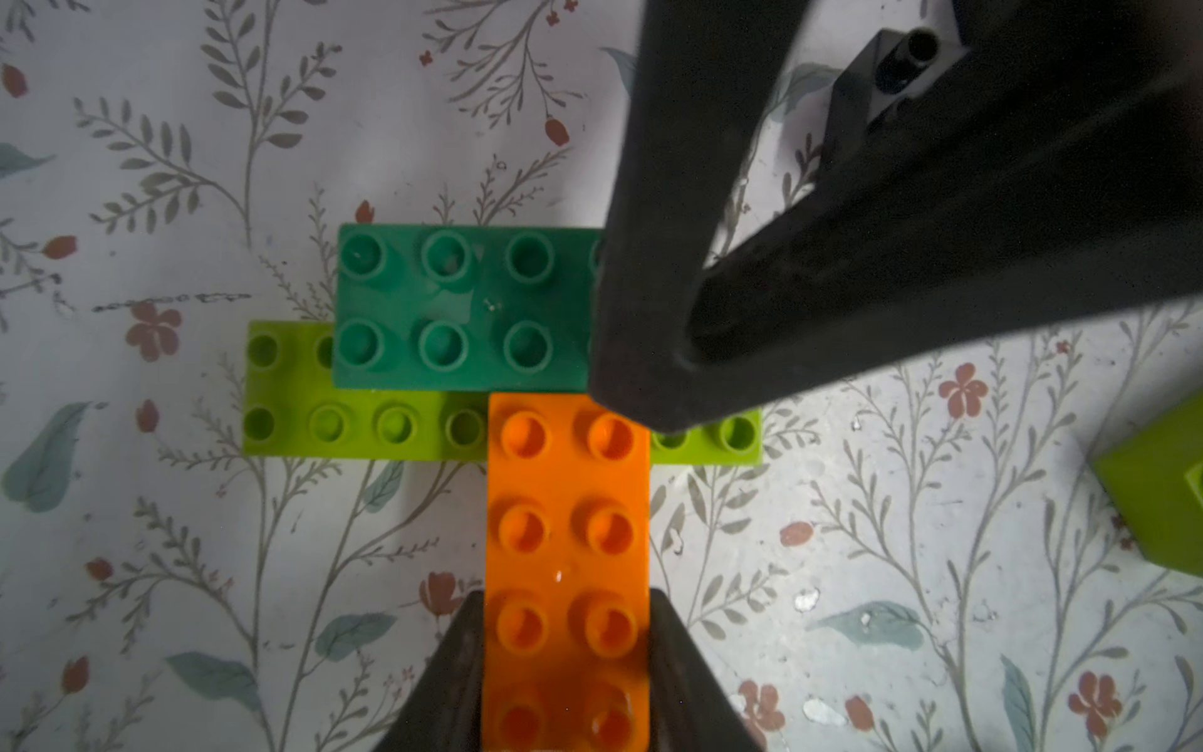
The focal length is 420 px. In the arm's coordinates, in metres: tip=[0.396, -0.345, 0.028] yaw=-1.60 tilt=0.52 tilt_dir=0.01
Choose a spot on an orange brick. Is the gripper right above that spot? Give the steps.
Orange brick: at (565, 521)
Spot straight below the gripper: (572, 609)
Offset right in the image ≈ -0.001 m
Offset up in the image ≈ 0.023 m
Image right, in the arm's axes = (cos(yaw), sin(yaw)) = (cos(-1.60), sin(-1.60)) = (-0.029, -1.000)
Image up, in the arm's axes = (-sin(yaw), cos(yaw)) = (1.000, -0.029)
Move = offset right × image right + offset up × image up = -0.001 × (-0.029, -1.000) + 0.023 × (1.000, -0.029) = (0.023, 0.000) m
Target = tip + move = (0.396, -0.345) + (0.023, 0.000) = (0.419, -0.345) m
Distance to move = √(0.023² + 0.000²) = 0.023 m
Lined up (within 0.02 m)? 0.023 ≥ 0.02, so no
